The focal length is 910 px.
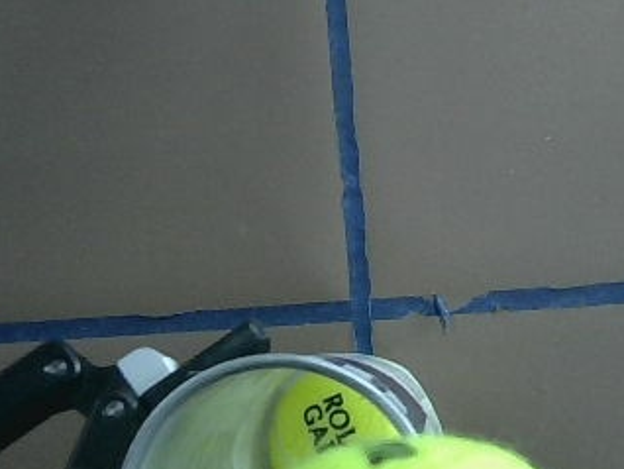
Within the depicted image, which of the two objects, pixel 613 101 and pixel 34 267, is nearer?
pixel 613 101

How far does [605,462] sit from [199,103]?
25.4 cm

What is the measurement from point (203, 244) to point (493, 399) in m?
0.15

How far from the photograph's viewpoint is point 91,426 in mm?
239

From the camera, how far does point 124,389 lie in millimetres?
244

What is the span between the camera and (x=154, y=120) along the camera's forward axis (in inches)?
17.67

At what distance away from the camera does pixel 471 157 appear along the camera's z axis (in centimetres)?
42.6

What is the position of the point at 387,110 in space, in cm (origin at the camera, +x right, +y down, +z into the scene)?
(3.6, -5.9, 43.4)

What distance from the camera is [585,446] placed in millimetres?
406

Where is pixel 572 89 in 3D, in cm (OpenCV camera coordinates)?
(12.2, -6.8, 42.3)

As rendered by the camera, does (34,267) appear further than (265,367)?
Yes

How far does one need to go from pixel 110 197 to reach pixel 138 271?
40 millimetres

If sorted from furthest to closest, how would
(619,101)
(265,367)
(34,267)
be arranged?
(34,267) > (619,101) > (265,367)

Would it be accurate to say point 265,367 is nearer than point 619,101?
Yes

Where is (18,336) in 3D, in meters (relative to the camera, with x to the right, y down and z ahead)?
(-0.143, 0.050, 0.448)

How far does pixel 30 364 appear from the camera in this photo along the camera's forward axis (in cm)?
24.7

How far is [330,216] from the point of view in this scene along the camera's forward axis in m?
0.43

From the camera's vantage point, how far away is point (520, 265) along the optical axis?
41.8 cm

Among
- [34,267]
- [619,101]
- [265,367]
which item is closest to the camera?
[265,367]

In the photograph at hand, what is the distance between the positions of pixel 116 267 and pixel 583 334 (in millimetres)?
223

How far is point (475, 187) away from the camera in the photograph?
42.5 cm

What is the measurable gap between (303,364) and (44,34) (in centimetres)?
29.0

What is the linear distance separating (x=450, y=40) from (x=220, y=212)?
0.14 meters
